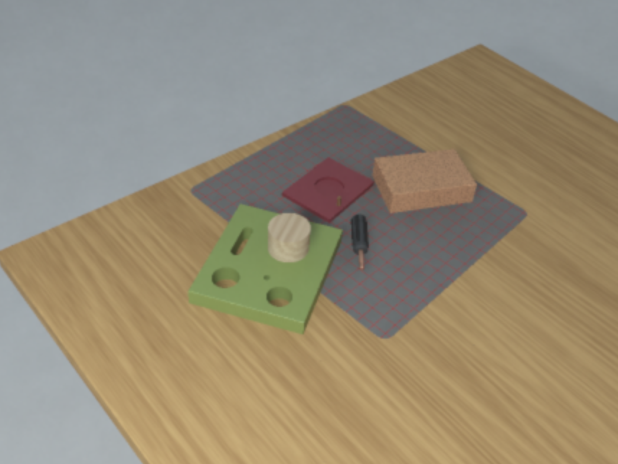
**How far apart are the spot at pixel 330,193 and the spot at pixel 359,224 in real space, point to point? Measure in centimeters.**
9.2

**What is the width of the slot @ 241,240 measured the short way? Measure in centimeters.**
1.4

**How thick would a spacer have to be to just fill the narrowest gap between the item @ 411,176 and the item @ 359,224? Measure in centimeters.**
4.6

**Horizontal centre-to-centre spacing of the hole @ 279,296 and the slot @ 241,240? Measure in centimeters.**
10.8

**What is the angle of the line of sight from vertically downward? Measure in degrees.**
46

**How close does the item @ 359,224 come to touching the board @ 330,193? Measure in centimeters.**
2.5

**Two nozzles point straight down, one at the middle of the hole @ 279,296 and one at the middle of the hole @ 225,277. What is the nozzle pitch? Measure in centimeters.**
7.4

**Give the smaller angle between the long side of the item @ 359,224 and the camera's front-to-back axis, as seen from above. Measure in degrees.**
2

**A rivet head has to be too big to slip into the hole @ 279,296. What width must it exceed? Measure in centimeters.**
3.3

